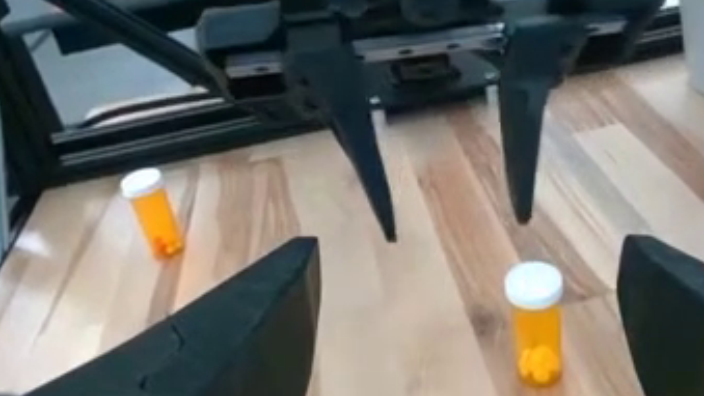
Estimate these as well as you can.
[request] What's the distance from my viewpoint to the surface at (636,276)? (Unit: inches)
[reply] 3.8 in
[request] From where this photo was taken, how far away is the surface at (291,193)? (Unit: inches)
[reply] 21.5 in
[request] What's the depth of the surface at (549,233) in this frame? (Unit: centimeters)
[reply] 43.7 cm
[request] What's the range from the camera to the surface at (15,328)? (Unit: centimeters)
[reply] 46.3 cm
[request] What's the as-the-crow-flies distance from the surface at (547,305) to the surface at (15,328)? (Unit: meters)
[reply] 0.348 m
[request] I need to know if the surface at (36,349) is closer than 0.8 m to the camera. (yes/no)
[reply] yes
